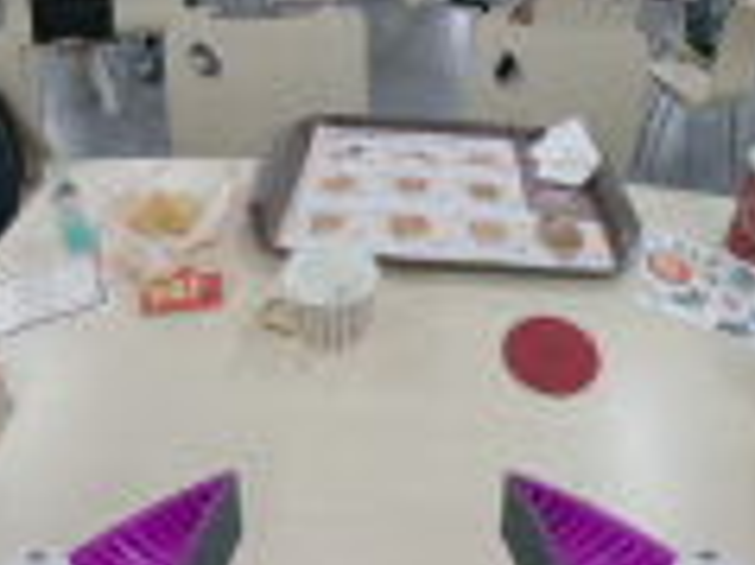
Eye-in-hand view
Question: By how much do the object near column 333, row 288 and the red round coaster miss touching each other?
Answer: 11.8 cm

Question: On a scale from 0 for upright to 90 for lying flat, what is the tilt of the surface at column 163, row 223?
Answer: 80 deg

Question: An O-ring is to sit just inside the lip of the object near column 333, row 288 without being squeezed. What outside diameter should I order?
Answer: 7.2 cm

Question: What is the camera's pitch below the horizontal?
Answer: 44 deg

